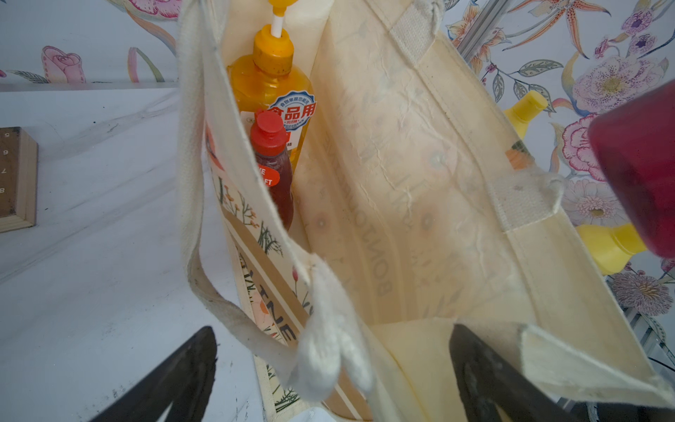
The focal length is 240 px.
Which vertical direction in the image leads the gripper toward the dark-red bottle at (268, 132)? up
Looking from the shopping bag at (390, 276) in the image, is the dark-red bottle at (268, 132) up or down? up
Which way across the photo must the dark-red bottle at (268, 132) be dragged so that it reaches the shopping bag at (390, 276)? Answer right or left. right
